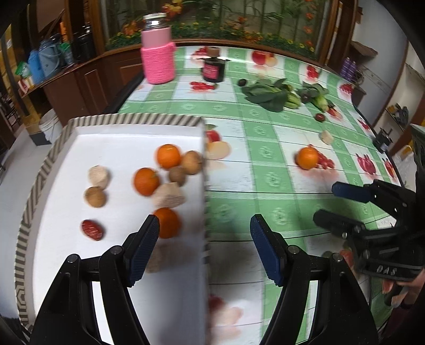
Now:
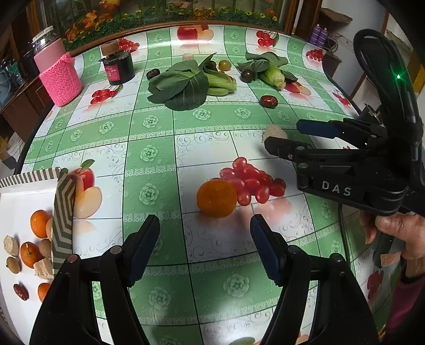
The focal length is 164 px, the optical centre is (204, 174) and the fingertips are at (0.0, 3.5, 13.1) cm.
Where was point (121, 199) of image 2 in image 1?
[248, 152]
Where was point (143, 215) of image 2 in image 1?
[264, 162]
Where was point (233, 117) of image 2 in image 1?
[302, 122]
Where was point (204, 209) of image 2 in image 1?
[301, 163]
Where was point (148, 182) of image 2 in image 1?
[263, 146]
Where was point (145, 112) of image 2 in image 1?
[247, 106]
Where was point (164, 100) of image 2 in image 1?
[258, 102]
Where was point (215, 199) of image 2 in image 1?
[310, 155]
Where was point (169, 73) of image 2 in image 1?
[261, 85]
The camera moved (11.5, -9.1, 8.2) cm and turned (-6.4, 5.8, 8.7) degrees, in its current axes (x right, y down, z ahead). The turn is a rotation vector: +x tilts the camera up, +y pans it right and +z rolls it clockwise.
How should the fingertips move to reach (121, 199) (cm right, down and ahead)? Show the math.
Match in image 1: (248, 152)
Lens distortion: too large to triangulate
Depth by eye ≈ 14.9 cm
Right of the camera ≈ -8.4 cm
Down from the camera ≈ 2.6 cm
Offset = (right, down, depth) - fingertips = (-8.4, 2.6, 14.9) - (0.0, 3.5, 13.1) = (-8.4, -0.9, 1.8) cm
Between the fingers? no
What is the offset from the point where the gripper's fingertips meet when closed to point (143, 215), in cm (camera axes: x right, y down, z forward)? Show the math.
Match in image 1: (264, 162)
Lens distortion: too large to triangulate
Depth by eye ≈ 14.3 cm
Right of the camera ≈ -5.8 cm
Down from the camera ≈ 3.9 cm
Offset = (right, down, depth) - fingertips = (-5.8, 3.9, 14.3) - (0.0, 3.5, 13.1) = (-5.8, 0.4, 1.2) cm
Between the fingers? no
